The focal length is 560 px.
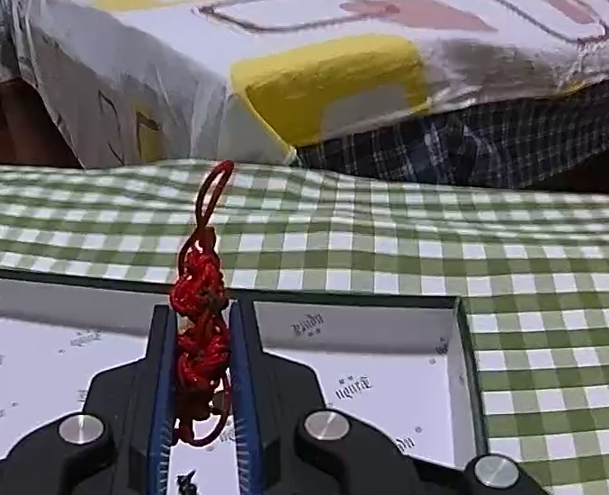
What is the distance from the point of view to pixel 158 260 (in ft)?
1.173

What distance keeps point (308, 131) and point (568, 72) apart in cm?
46.7

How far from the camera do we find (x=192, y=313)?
0.381 ft

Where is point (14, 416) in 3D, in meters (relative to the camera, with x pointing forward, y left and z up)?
(0.246, 0.143, -0.091)

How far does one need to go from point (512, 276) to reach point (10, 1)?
2059 mm

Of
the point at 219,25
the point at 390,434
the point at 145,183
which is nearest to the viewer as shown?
the point at 390,434

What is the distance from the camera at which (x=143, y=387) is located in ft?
0.280

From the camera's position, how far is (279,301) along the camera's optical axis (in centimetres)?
28.1

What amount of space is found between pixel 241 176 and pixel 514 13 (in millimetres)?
583

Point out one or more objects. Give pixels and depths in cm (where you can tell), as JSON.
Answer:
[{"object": "red knotted cord charm", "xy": [202, 335]}, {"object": "tray", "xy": [398, 372], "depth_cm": 27.5}]

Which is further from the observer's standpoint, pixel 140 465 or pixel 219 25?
pixel 219 25

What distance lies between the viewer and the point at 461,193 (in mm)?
461

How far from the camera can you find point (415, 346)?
0.284 m

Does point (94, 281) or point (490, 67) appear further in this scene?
point (490, 67)

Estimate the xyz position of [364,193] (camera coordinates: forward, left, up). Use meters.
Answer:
(0.464, -0.051, 0.045)

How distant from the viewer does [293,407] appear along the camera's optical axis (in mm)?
85

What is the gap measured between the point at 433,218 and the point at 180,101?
0.300 meters

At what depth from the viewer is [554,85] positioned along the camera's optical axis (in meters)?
0.709
